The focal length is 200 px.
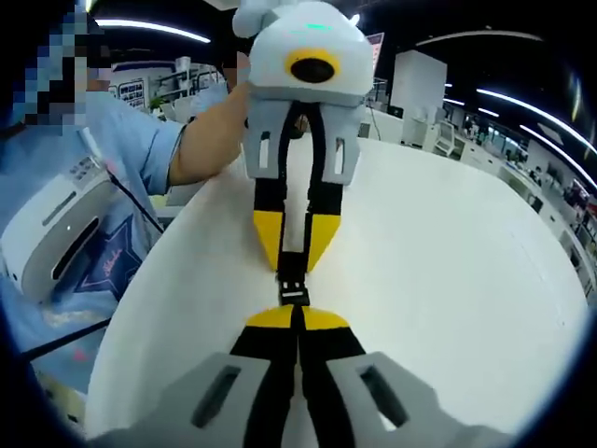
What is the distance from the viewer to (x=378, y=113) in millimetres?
1642

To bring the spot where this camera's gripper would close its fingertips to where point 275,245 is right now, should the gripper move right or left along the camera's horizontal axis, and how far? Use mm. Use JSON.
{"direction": "left", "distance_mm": 25}

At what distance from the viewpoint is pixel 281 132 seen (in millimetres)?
107

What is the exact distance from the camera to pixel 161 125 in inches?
8.85

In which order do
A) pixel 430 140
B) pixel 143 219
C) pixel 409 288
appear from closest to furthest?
pixel 409 288, pixel 143 219, pixel 430 140

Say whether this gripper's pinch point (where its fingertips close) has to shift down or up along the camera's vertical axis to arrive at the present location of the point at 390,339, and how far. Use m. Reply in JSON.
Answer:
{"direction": "down", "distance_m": 0.027}

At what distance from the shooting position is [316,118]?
0.364ft

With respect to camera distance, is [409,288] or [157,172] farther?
[157,172]

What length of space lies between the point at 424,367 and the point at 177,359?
0.166 metres

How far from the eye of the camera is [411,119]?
343.8 cm

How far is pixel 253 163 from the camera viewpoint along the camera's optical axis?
10.9cm

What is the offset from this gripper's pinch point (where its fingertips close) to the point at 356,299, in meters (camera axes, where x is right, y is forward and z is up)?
(0.034, 0.009, -0.004)

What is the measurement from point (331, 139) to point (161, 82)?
16.941ft

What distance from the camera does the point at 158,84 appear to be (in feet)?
9.076

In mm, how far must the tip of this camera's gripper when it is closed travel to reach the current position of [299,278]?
20

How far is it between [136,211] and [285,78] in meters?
0.208

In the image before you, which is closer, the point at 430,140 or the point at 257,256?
the point at 257,256

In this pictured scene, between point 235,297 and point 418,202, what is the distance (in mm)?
283

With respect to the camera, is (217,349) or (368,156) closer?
(217,349)

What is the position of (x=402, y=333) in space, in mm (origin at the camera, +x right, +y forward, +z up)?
(76, 111, -82)

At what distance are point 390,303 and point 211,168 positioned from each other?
277 millimetres

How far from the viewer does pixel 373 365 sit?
5.1 centimetres

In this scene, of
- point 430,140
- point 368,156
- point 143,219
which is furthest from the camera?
point 430,140

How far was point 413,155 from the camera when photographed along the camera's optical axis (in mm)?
492

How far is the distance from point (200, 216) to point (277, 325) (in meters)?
0.173

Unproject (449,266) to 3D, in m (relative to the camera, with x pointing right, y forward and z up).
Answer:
(0.163, 0.161, -0.048)

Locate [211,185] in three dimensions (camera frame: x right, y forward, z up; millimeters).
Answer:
(-129, 270, 54)
